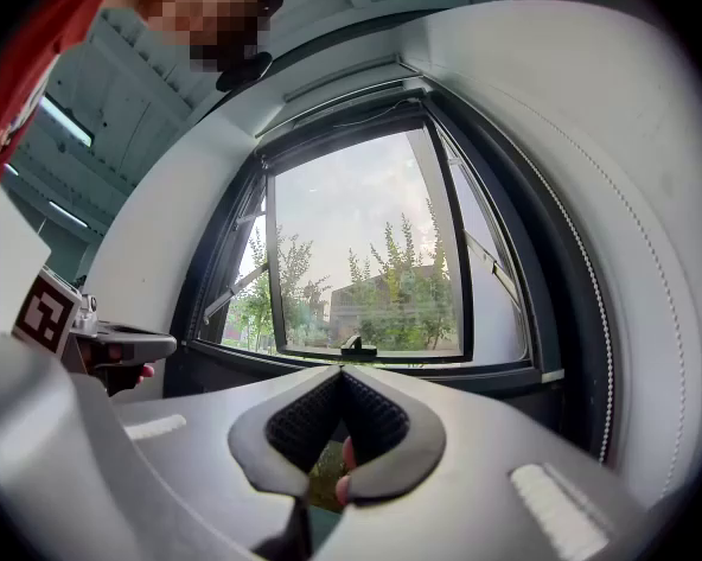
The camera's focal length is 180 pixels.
Depth comparison of point (453, 126) and point (278, 297): the farther is point (278, 297).
The camera is separated from point (260, 304) by 65.5 cm.
The camera is separated from point (223, 215) by 48.6 cm.
Between point (453, 126) and point (278, 297), the distance is 76.9 cm.
Measured from the camera, point (191, 171) is 38.2 cm away.
